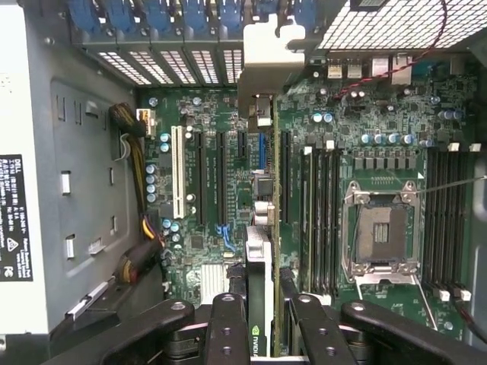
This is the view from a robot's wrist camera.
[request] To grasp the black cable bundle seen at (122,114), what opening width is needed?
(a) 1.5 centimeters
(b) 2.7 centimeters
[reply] (a) 1.5 centimeters
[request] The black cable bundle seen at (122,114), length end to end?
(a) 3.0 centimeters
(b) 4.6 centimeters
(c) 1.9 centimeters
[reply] (a) 3.0 centimeters
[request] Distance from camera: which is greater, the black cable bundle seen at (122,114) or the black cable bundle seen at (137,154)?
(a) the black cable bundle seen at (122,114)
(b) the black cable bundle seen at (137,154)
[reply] (b) the black cable bundle seen at (137,154)
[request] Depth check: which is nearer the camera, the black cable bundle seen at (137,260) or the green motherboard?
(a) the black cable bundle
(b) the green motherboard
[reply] (a) the black cable bundle
